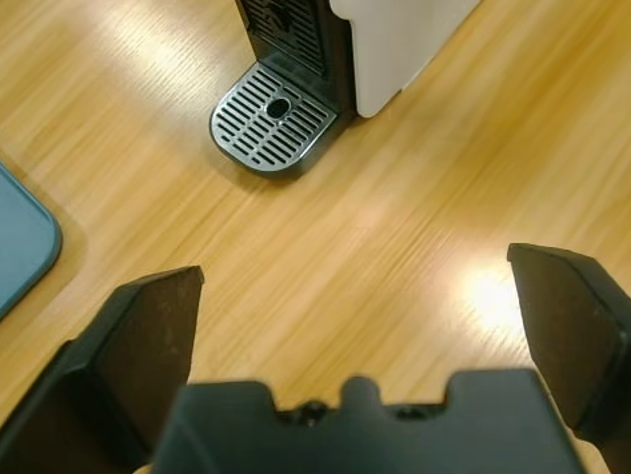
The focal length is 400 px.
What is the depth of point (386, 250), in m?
0.300
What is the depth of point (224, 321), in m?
0.292
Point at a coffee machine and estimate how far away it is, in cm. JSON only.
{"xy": [343, 23], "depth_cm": 23.1}
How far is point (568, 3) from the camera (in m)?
0.346
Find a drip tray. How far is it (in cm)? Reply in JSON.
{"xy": [270, 126], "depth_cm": 30.1}
